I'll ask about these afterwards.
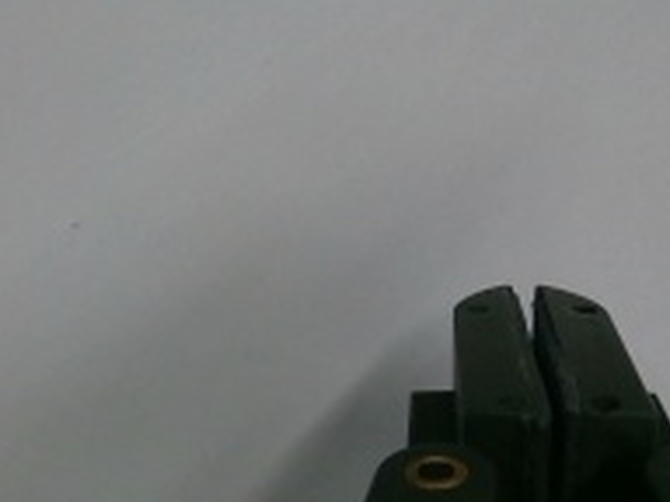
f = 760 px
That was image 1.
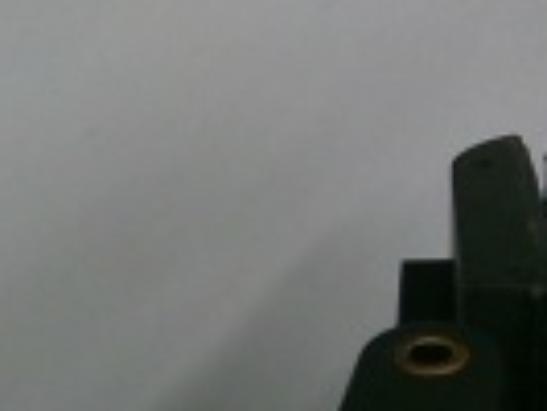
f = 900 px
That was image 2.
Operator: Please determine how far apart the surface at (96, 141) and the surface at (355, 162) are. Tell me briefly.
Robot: Looks like 4.8cm.
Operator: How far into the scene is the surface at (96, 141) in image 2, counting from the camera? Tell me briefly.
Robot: 17.4cm, roughly.
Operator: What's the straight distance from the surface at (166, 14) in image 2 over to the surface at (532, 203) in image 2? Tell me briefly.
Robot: About 12.1cm, straight-line.
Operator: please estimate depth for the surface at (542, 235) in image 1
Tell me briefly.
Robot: That's 14.1cm.
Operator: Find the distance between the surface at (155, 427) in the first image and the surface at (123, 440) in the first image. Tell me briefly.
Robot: I'd say 0.5cm.
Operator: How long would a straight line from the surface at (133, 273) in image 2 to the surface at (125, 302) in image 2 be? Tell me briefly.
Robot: It's about 0.5cm.
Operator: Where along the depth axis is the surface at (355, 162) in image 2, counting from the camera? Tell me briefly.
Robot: 17.3cm or so.
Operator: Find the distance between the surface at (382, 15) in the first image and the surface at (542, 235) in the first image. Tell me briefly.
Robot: Approximately 6.6cm.
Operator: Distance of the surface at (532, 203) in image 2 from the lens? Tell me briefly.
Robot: Roughly 8.8cm from the viewpoint.
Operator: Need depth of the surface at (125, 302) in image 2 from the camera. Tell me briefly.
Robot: Around 15.7cm.
